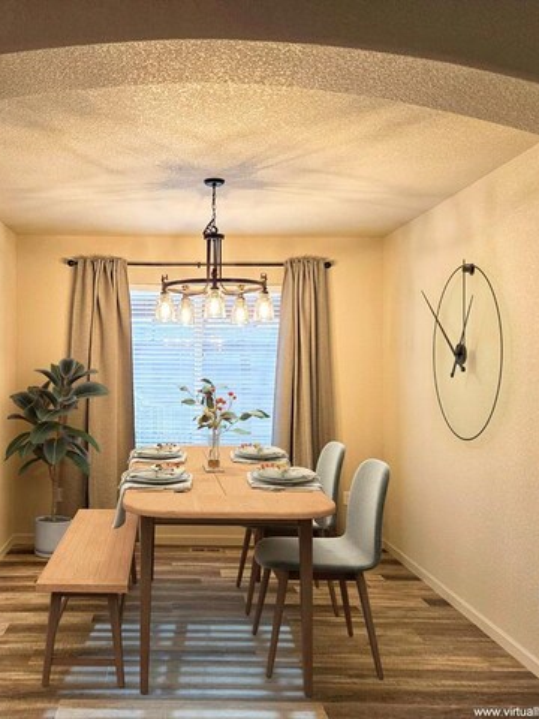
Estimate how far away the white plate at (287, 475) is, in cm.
305.1
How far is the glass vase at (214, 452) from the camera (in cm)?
356.4
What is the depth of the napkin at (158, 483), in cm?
297.6
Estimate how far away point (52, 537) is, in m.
4.578
